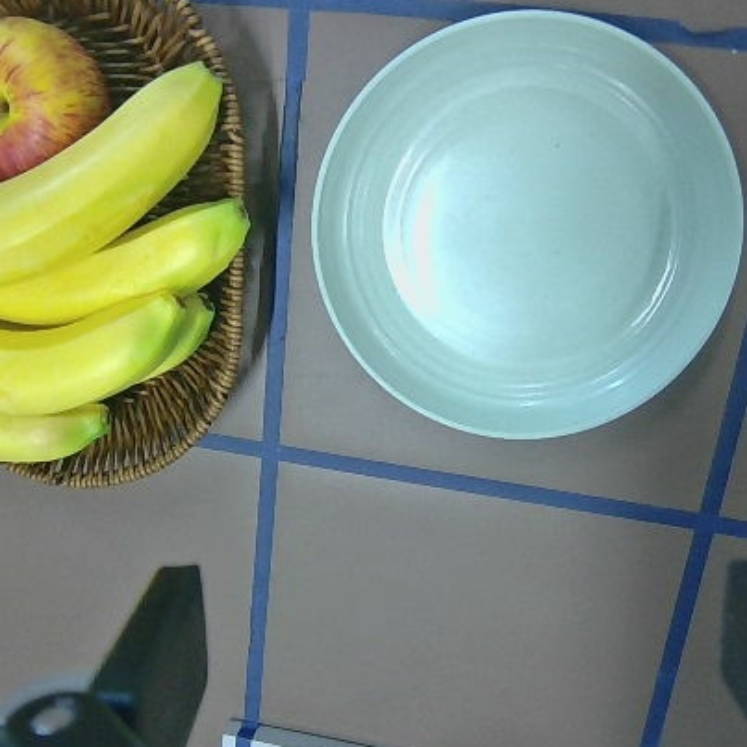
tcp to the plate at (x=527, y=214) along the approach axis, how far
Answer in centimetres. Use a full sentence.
Counting only the direction the gripper points, the plate at (x=527, y=214) is ahead of the jaw tips by 27.2 cm.
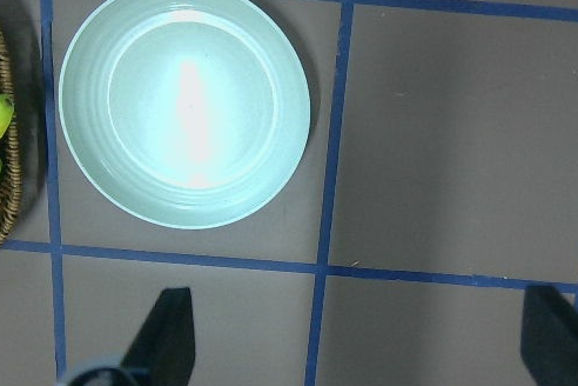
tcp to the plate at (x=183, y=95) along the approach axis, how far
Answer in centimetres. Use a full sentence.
Counting only the direction the gripper points, the plate at (x=183, y=95) is ahead of the jaw tips by 29.5 cm.
